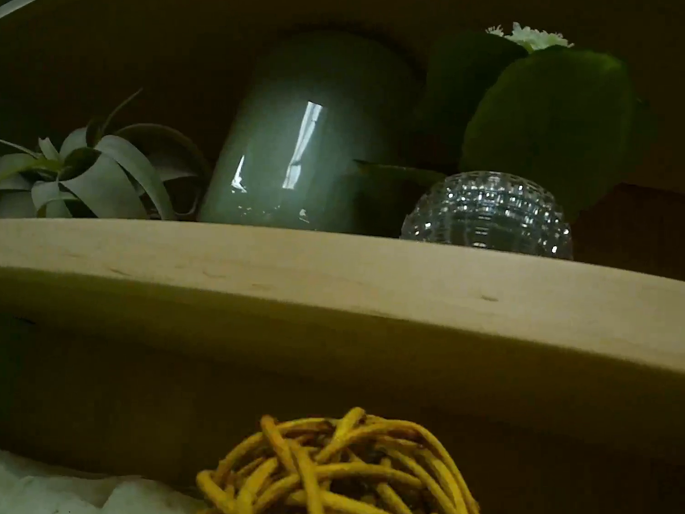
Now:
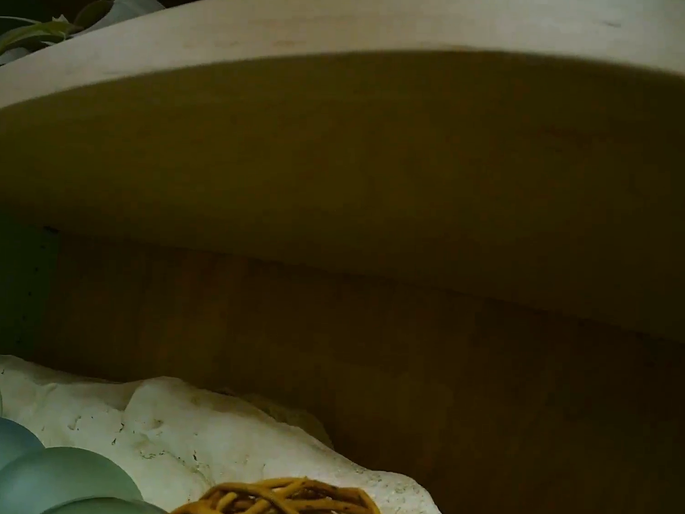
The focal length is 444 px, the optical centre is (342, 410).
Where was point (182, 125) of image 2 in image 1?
[171, 307]
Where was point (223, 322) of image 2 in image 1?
[192, 419]
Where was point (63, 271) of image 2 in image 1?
[37, 361]
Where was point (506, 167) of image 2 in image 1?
[423, 360]
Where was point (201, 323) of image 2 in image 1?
[171, 419]
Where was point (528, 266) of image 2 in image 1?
[453, 397]
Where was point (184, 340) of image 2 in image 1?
[154, 434]
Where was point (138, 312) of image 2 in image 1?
[110, 405]
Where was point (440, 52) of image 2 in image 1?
[368, 315]
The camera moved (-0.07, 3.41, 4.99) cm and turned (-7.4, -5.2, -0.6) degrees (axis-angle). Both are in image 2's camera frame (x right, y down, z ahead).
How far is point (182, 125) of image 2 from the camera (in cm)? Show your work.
In image 1: (171, 307)
Lens distortion: too large to triangulate
Depth ≈ 16.6 cm
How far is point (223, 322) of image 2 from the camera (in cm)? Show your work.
In image 1: (192, 419)
Lens distortion: small
Without the rotation = (192, 419) rotated by (7.4, 5.2, 0.6) degrees = (235, 361)
Shift in y = 361 − 322 = 39 px
Pixels from centre = 361 − 410 = -49 px
Depth = (focal length × move down − pixels from centre × move ahead) / shift = (444 × 3.41 − (-49) × 4.99) / 39 = (1514.04 − (-244.51)) / 39 = 1758.55 / 39 = 45.1 cm
